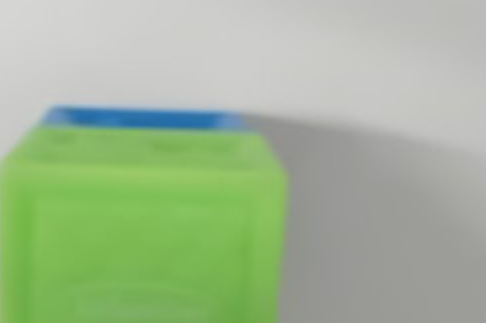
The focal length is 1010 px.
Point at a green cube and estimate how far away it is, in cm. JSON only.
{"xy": [141, 215], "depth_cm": 18.6}
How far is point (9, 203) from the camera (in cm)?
18.5
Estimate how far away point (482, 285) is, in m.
0.297
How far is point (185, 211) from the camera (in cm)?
18.6
